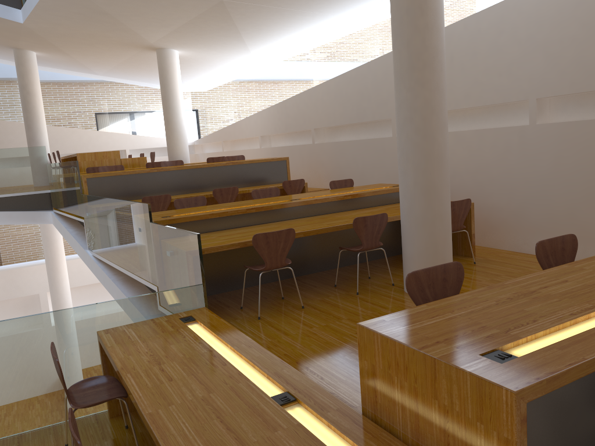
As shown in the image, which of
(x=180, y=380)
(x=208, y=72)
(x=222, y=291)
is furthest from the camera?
(x=208, y=72)

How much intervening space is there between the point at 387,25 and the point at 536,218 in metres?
3.49

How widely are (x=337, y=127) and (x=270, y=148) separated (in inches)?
87.0

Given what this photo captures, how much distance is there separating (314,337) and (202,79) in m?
10.9

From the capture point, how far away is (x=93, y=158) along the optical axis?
9559 millimetres

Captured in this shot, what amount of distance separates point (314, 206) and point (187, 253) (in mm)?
1880

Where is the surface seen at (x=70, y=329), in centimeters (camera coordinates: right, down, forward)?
(-151, 71, 343)

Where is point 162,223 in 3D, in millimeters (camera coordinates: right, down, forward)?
(-1226, 8, 4695)

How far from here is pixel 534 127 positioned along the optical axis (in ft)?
17.5

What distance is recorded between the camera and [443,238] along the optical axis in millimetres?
4327

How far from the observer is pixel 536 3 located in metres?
5.13

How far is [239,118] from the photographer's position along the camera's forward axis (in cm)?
1210

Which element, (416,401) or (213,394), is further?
(213,394)

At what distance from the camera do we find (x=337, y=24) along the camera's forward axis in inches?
325

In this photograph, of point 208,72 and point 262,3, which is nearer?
point 262,3

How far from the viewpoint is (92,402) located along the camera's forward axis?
292 centimetres

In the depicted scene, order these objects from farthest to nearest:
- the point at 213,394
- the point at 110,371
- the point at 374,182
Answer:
the point at 374,182 → the point at 110,371 → the point at 213,394

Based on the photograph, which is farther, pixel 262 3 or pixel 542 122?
pixel 262 3

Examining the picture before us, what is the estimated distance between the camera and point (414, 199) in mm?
4300

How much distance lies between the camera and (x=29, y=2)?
7785 mm

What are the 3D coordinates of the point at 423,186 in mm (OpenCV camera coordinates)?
(1037, -304, 4248)

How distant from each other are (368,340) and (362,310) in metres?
2.14

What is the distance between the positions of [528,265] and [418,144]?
1.92 m
